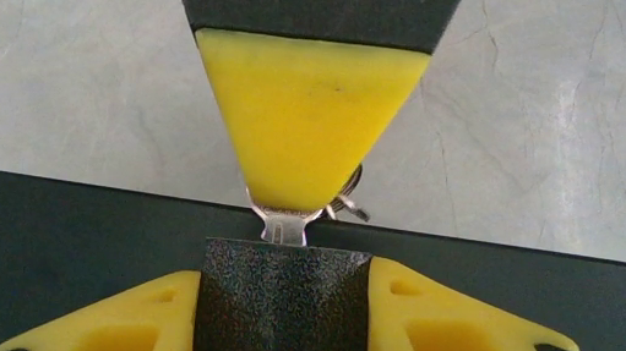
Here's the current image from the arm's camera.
Input: how much further forward from the fingertips to the key at [286, 224]
Use m.
Output: 0.008
Input: Compute the distance between the fingertips and the padlock at [281, 344]. Use m.
Output: 0.012
